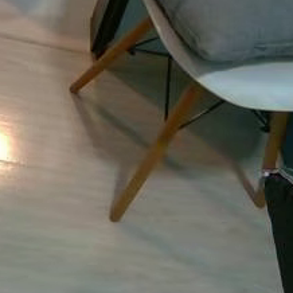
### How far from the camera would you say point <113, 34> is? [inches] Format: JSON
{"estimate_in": 53.1}

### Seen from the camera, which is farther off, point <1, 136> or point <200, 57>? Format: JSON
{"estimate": "point <1, 136>"}

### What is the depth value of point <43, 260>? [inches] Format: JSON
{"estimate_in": 38.7}

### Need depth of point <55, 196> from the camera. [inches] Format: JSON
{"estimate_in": 42.6}

